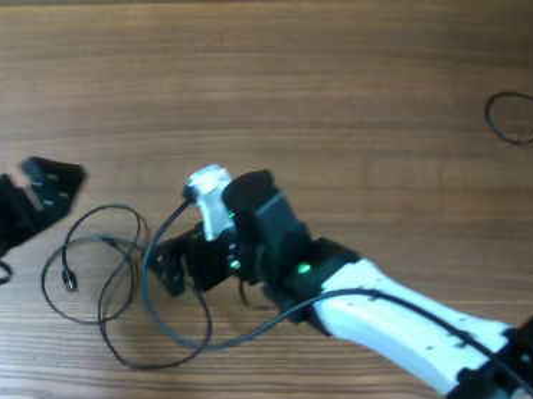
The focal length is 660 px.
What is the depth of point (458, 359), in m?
0.466
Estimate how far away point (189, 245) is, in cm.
72.9
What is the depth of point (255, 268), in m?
0.702
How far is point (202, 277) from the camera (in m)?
0.745
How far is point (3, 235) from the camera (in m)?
0.636
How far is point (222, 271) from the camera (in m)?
0.748
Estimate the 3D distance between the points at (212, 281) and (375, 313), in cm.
25.1
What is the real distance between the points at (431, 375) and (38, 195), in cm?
38.9
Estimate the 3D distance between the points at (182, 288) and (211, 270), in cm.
4.1
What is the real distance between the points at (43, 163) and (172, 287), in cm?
20.4
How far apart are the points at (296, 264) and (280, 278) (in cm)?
2.2
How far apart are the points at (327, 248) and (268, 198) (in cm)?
7.7
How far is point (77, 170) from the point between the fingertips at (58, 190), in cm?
5.4
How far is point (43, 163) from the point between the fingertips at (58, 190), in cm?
9.1
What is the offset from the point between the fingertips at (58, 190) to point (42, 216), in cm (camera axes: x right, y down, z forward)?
0.4, 3.4, -8.7
